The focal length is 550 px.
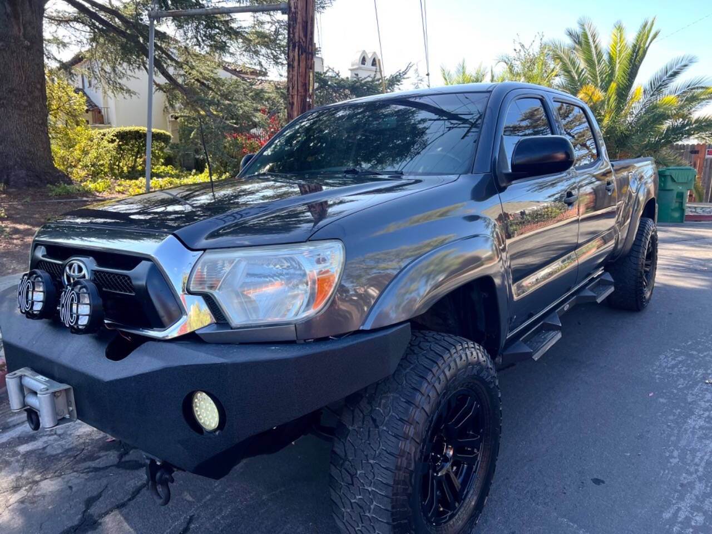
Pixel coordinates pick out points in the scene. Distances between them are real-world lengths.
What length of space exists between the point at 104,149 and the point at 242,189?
50.0 feet

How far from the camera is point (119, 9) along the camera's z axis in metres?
12.2

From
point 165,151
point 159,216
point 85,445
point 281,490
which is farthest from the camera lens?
point 165,151

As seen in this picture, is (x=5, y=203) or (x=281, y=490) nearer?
(x=281, y=490)

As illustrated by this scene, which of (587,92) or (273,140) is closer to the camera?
(273,140)

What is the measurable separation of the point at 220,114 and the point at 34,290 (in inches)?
416

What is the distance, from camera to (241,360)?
161 cm

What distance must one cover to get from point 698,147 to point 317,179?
18.5 m

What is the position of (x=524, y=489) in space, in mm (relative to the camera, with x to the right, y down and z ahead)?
(801, 1054, 2625)

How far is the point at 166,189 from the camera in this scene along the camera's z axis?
3.03m

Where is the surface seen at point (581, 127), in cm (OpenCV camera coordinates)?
(170, -105, 416)

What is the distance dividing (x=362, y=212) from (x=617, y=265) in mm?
3885

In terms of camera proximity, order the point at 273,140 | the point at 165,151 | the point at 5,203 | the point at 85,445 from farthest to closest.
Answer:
the point at 165,151 → the point at 5,203 → the point at 273,140 → the point at 85,445

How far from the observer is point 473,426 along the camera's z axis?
2.33 metres

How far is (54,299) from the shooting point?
2102 mm

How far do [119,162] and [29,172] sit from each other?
6066 millimetres

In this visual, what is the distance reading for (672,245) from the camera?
31.2ft

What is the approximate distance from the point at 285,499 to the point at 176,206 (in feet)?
4.64

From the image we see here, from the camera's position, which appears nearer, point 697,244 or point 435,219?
point 435,219

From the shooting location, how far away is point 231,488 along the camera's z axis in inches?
104

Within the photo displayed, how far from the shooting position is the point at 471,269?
229 cm

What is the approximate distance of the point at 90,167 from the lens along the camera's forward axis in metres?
15.2

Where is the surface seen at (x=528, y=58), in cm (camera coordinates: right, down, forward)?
(560, -676, 1795)
